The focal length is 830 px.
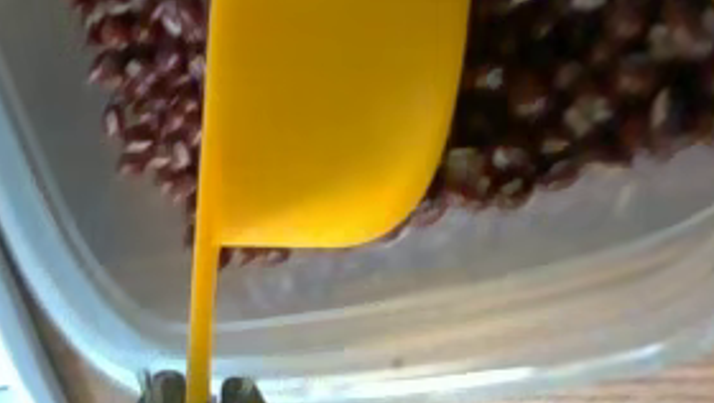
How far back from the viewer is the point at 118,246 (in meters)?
0.17

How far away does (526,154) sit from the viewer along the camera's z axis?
11.6 centimetres

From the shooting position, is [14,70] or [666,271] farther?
[14,70]

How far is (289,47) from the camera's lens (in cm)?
9.3

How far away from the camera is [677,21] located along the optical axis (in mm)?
96

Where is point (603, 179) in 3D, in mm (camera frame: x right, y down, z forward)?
(31, -3, 113)

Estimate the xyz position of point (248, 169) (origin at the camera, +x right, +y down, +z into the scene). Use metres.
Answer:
(-0.013, -0.004, 0.094)

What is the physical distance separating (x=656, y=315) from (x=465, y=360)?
23mm

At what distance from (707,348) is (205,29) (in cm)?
9.7

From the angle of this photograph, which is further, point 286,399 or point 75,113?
point 75,113

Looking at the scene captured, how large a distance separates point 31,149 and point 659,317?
0.419ft

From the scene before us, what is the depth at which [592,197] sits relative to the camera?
11.1 centimetres

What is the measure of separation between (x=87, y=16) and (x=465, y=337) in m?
0.11

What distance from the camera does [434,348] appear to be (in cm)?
9.7

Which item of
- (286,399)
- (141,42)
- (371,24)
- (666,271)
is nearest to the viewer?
(666,271)

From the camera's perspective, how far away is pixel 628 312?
3.12 inches

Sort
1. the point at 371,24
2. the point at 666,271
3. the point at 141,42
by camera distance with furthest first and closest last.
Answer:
the point at 141,42 → the point at 371,24 → the point at 666,271

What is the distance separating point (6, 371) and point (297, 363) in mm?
283

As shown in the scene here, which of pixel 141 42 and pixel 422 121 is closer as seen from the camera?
pixel 422 121

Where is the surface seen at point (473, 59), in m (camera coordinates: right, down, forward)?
(0.015, -0.020, 0.116)

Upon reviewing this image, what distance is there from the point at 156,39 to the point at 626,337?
10.7cm

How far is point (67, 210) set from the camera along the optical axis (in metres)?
0.16

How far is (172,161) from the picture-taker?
0.16 metres
